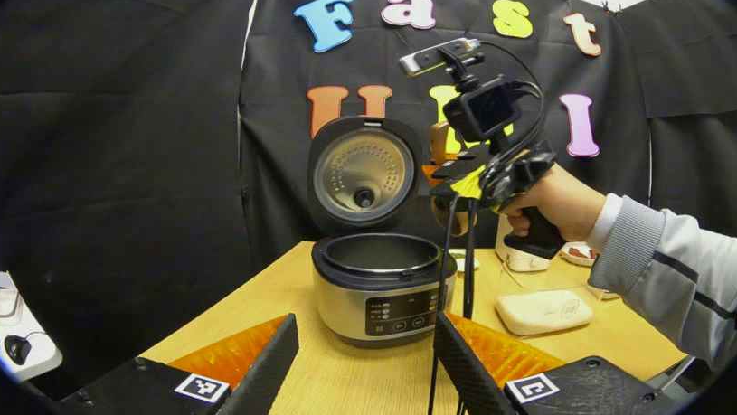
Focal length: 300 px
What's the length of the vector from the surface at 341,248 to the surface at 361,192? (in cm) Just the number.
13.8
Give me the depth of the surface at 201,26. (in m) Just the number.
0.705
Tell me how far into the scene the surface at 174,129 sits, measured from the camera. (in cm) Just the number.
74.7
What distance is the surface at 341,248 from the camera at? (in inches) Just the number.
19.7
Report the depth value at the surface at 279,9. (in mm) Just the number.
917
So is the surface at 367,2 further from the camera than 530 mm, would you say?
Yes.
